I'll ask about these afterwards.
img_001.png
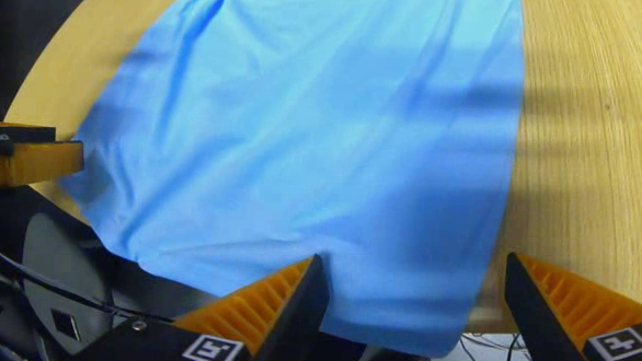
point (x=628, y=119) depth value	13.7 cm
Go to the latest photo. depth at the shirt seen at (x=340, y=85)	20.3 cm
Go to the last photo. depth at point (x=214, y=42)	26.1 cm
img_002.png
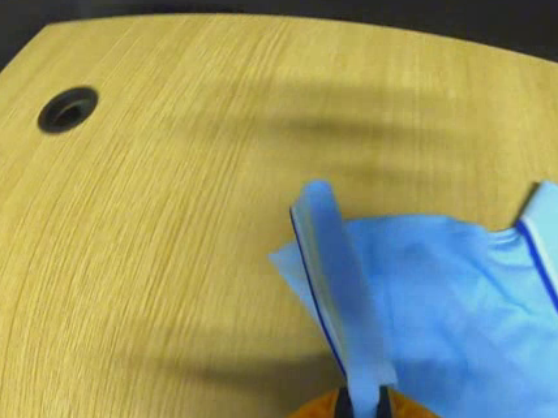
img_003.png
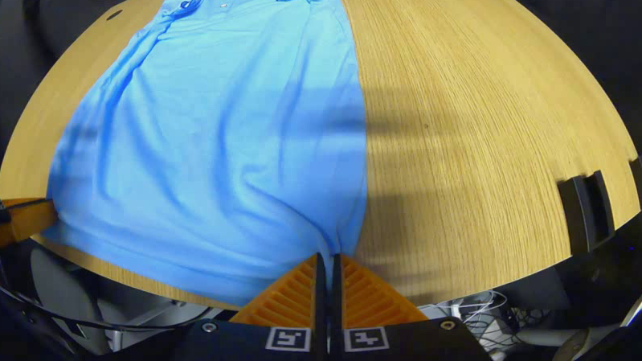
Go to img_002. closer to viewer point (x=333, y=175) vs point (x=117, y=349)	point (x=117, y=349)
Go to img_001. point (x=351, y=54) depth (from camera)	21.0 cm
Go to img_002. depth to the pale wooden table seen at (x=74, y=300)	22.3 cm
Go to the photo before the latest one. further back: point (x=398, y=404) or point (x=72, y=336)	point (x=72, y=336)
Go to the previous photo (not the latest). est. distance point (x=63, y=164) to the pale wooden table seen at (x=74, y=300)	11.6 cm
